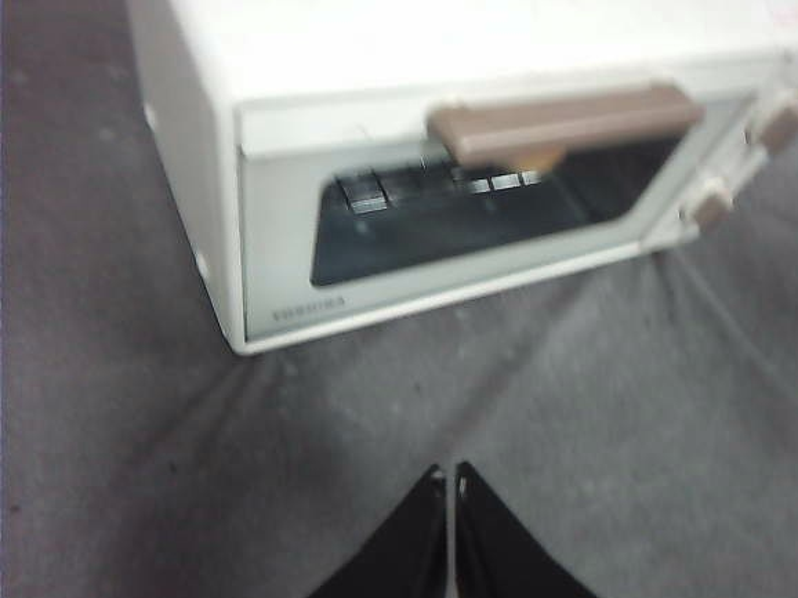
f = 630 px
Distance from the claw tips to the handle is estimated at 16.2 centimetres.
